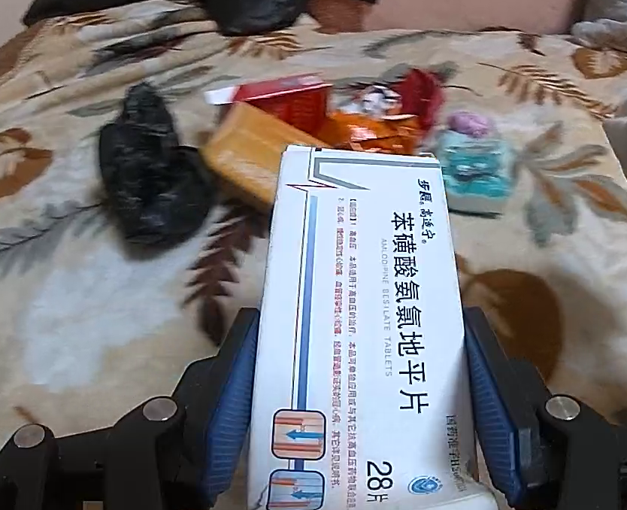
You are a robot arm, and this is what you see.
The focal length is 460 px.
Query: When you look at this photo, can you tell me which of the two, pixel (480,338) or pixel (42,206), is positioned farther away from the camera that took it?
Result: pixel (42,206)
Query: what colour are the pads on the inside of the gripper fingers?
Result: The finger pads are blue.
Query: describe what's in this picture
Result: A two-finger gripper is at a white box of amlodipine besilate tablets, with a black bundle and several colourful packages behind it on a leaf-patterned cloth.
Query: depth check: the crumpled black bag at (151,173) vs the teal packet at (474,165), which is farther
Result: the teal packet
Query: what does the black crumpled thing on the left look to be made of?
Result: thin plastic, like a bag
